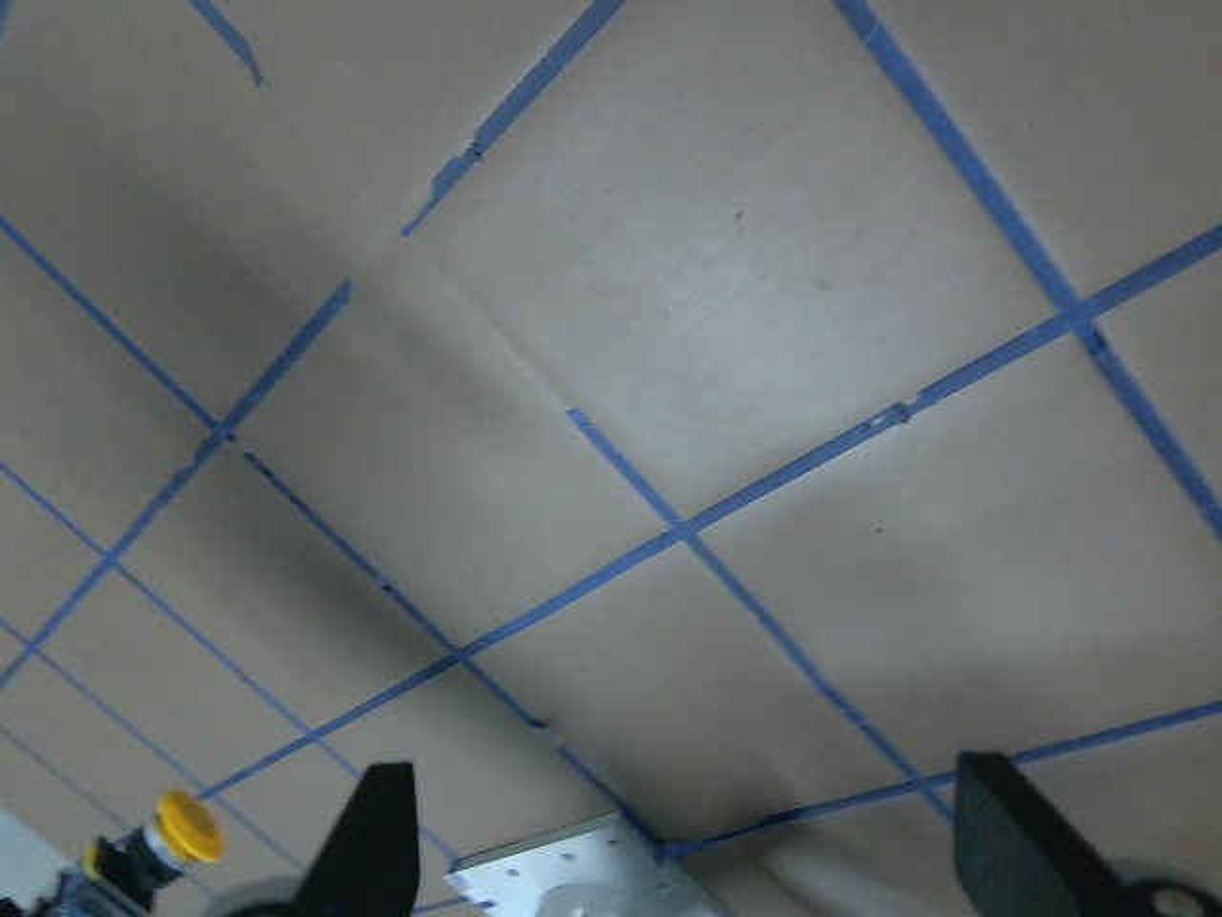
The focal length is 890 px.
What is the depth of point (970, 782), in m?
0.139
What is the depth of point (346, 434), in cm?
59.3
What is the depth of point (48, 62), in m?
0.506
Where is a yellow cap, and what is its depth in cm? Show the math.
Position in the image: (193, 835)
Opposite edges: (166, 792), (206, 860)
Span in the image = sqrt((206 - 166)^2 + (860 - 792)^2) = 79 px
Actual span ≈ 4.6 cm
Distance from the camera = focal length * actual span / span in the image = 890 * 4.6 / 79 = 51.8 cm
